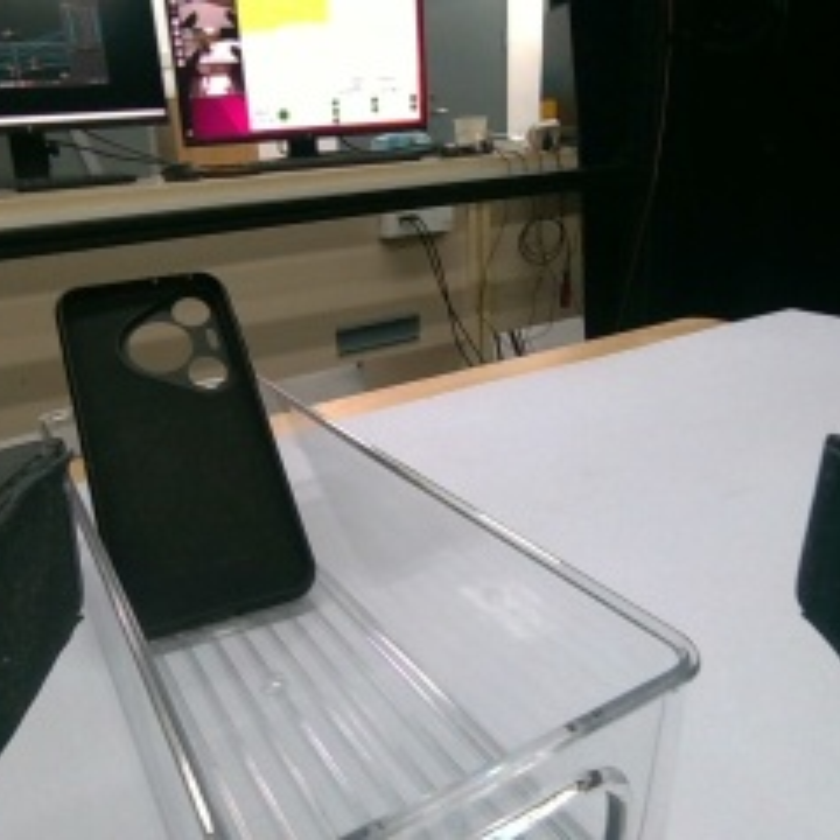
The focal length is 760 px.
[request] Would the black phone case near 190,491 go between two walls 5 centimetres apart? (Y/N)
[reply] N
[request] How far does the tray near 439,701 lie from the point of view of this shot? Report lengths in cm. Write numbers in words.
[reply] twenty-four centimetres
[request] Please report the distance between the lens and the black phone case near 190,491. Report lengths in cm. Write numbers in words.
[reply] thirty-one centimetres
